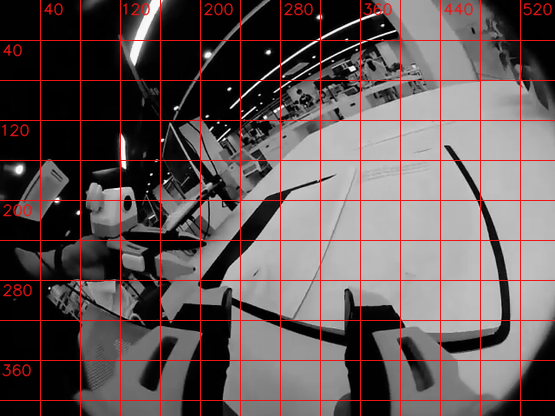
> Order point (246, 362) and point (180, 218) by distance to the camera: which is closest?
It looks like point (246, 362) is nearer.
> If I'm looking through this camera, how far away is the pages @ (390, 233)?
Somewhere near 173 mm.
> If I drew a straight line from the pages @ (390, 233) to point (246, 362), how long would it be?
~212 mm
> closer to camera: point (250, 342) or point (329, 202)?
Point (250, 342).
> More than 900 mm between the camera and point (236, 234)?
no
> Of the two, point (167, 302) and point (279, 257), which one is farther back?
Point (167, 302) is further.
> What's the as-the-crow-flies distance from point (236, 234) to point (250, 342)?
About 311 mm, straight-line.
